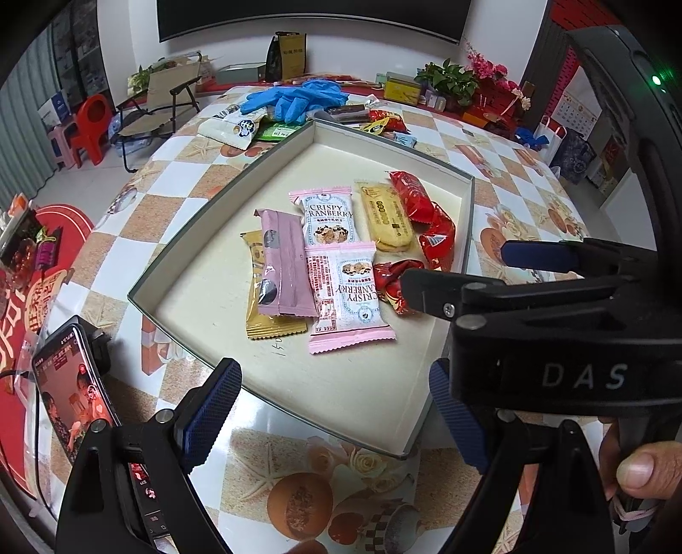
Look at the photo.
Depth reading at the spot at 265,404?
5.9 inches
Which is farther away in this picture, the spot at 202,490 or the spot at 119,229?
the spot at 119,229
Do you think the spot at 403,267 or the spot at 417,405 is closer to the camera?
the spot at 417,405
